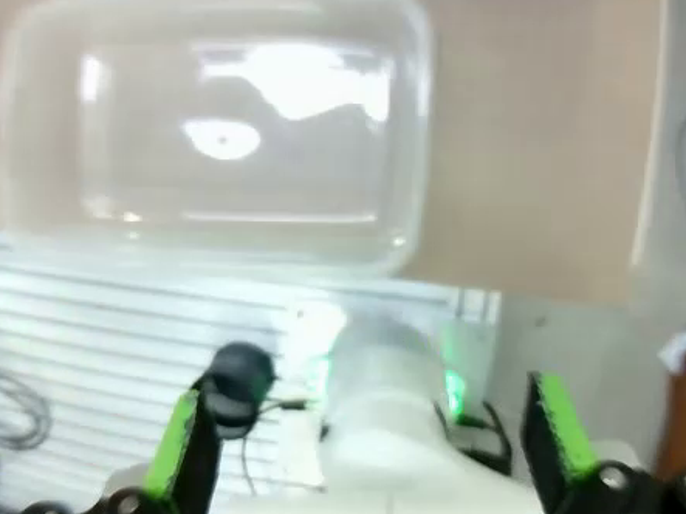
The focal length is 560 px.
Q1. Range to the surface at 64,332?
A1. 67.1 cm

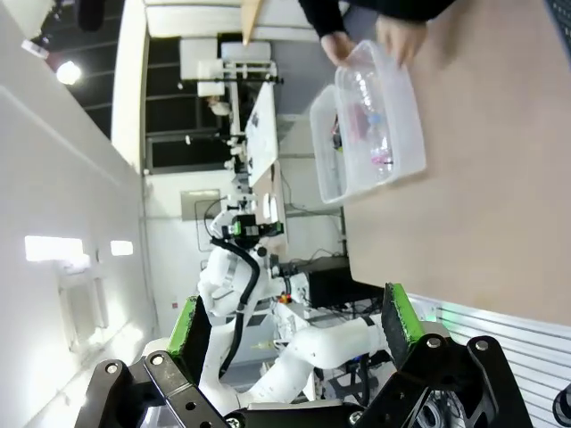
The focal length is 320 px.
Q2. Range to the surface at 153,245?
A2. 476.7 cm

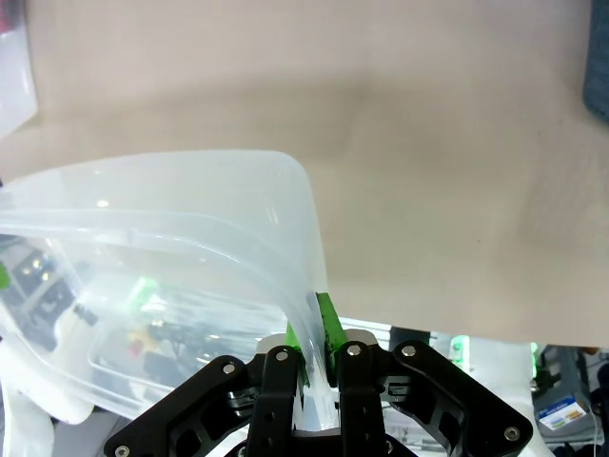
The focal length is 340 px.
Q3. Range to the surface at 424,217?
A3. 33.4 cm

